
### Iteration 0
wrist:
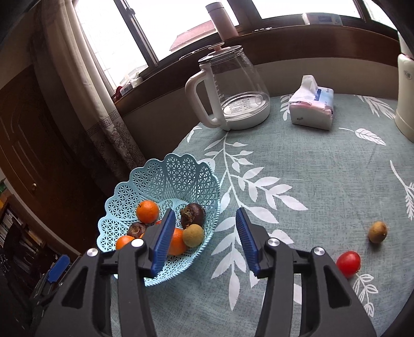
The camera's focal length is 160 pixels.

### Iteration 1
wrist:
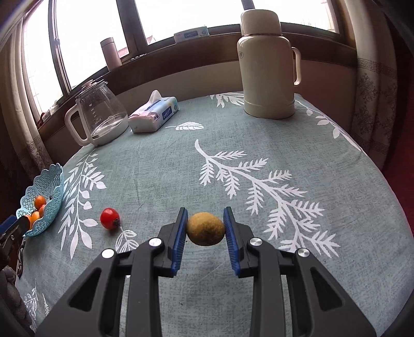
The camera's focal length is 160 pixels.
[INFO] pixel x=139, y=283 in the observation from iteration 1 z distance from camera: 1.9 inches
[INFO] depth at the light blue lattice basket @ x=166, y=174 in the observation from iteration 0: 11.3 inches
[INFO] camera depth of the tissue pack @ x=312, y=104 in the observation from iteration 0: 9.5 inches
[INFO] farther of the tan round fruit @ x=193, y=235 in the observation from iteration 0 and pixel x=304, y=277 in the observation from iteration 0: the tan round fruit @ x=193, y=235 in the observation from iteration 0
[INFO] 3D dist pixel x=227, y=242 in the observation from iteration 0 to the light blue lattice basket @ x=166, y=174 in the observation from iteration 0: 6.5 inches
